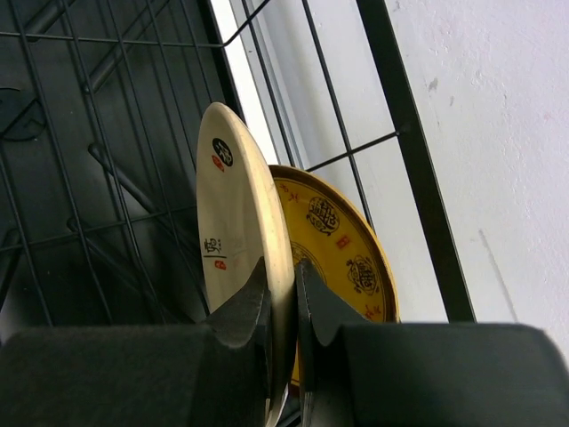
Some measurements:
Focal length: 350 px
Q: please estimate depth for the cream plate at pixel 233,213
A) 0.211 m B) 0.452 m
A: A
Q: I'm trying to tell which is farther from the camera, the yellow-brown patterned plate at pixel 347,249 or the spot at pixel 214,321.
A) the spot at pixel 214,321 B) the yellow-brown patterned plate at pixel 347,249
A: B
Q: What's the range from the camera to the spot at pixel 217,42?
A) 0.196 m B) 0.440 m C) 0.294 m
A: C
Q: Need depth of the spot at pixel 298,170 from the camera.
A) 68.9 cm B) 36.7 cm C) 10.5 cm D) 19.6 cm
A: D
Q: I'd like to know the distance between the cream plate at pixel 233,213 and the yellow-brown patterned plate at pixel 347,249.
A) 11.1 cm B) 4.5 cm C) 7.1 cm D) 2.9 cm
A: C
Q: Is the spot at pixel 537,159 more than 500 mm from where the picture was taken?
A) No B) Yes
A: A
